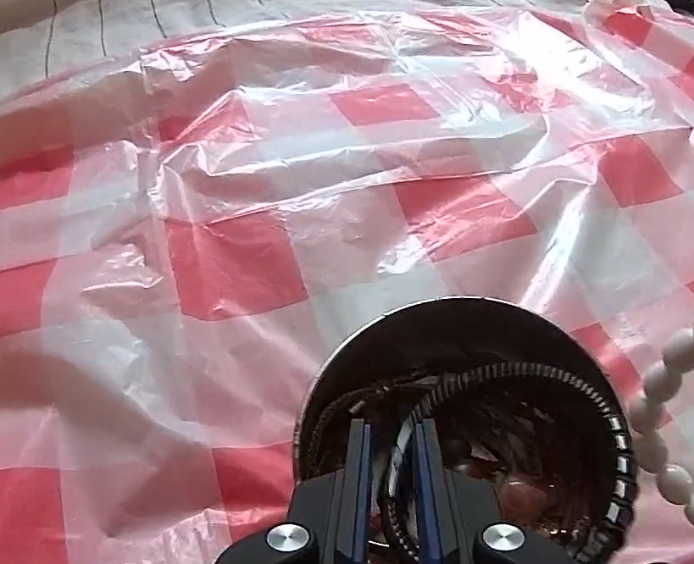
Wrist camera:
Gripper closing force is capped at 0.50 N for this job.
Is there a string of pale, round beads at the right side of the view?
Yes, there is

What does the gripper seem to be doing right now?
Handling jewellery at a round container

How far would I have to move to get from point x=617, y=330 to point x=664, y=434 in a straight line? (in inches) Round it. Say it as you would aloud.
two inches

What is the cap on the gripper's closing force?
0.50 N

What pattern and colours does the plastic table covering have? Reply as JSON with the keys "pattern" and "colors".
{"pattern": "checked", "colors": ["red", "white"]}

